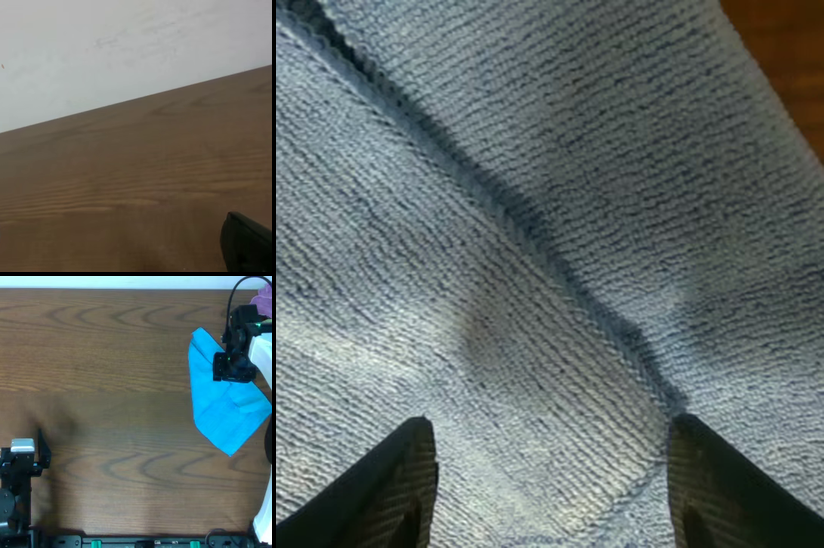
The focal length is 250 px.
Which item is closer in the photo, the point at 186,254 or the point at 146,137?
the point at 186,254

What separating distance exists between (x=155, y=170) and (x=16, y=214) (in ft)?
0.73

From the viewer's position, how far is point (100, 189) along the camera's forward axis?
36.3cm

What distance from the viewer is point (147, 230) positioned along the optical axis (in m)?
0.28

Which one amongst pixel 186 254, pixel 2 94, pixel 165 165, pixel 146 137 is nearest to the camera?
pixel 186 254

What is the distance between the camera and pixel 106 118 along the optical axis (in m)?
0.56

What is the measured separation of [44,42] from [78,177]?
13.84 inches

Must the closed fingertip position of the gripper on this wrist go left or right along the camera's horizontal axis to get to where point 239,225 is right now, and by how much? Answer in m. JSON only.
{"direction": "right", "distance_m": 0.047}

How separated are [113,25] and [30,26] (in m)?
0.19

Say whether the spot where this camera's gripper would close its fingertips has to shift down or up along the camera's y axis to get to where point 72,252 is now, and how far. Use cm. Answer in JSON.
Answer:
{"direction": "down", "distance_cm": 10.4}

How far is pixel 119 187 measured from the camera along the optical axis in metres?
0.36

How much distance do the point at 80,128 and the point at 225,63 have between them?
36.2 cm

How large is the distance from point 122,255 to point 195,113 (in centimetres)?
30.5

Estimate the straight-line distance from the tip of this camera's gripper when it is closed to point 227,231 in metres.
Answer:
0.05

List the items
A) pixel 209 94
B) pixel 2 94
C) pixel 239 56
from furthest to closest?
pixel 2 94, pixel 239 56, pixel 209 94

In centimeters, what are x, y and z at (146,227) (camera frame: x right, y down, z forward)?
(1.1, 10.7, 28.9)

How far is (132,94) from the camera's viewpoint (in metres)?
0.62

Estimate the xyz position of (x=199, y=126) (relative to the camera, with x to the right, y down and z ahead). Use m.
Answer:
(0.107, -0.016, 0.441)

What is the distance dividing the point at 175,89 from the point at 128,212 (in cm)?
36.9

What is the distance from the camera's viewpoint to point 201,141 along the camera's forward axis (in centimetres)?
40.3

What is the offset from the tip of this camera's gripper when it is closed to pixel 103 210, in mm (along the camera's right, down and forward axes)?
(-31, 66, 233)

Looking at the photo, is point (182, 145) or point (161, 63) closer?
point (182, 145)

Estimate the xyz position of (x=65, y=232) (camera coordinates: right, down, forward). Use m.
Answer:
(-0.092, 0.126, 0.310)

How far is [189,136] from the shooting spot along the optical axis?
42.3 cm

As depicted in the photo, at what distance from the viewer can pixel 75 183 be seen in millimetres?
388

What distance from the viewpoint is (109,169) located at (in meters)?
0.40
